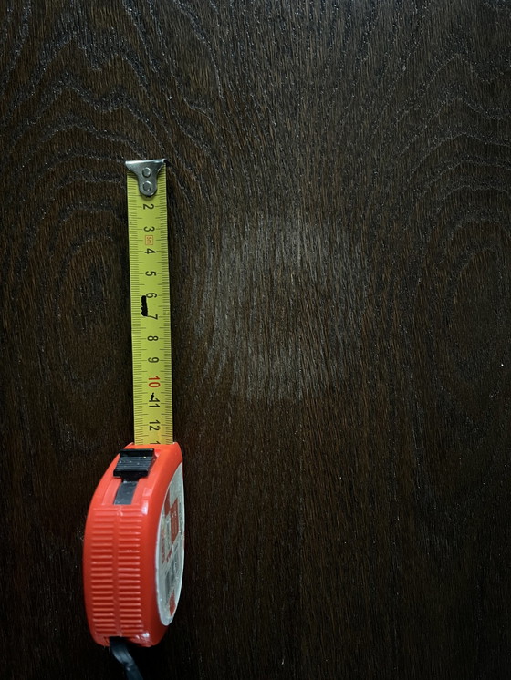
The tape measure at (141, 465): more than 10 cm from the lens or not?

Yep

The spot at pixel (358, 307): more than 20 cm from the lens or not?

Yep

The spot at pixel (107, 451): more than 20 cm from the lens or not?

Yep

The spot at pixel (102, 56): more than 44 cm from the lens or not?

Nope

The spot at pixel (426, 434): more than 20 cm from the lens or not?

Yep

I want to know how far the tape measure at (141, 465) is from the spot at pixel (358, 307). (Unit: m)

Roughly 0.129 m in a straight line.

